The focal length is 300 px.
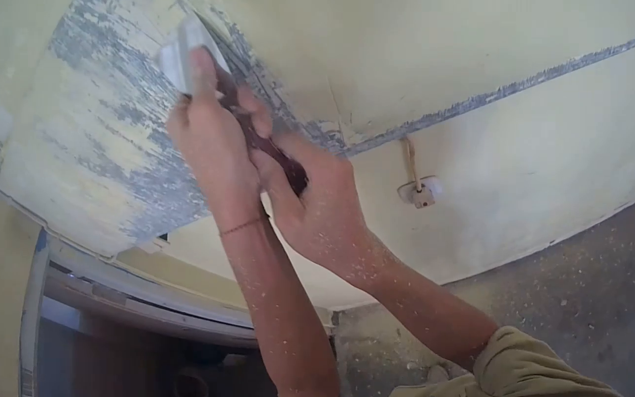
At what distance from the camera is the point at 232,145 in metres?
0.204

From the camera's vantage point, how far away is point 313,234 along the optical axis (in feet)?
0.741

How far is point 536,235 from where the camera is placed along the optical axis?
99.2cm

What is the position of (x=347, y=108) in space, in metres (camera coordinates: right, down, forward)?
(0.029, -0.090, 0.295)

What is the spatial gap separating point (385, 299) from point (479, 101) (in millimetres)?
232

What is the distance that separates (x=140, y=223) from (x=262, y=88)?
0.380 meters

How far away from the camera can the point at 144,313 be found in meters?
0.878

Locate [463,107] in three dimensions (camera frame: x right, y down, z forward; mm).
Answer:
(160, -98, 294)

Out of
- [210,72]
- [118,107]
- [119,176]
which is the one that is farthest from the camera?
[119,176]

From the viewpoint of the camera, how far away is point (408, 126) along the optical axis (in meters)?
0.321

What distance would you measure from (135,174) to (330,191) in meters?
0.298

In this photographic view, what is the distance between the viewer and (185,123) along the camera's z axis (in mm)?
205

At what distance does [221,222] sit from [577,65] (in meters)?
0.411

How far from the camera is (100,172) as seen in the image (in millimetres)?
355

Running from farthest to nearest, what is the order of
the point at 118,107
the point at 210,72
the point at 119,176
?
the point at 119,176
the point at 118,107
the point at 210,72

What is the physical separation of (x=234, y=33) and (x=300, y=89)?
0.084 meters

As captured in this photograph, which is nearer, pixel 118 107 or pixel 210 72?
pixel 210 72

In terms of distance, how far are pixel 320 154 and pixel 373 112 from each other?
0.108 m

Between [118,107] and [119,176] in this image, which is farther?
[119,176]

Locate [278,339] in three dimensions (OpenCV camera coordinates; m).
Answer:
(-0.038, 0.133, 0.262)

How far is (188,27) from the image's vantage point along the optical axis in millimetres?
201

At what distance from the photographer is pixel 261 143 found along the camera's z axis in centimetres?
23.9
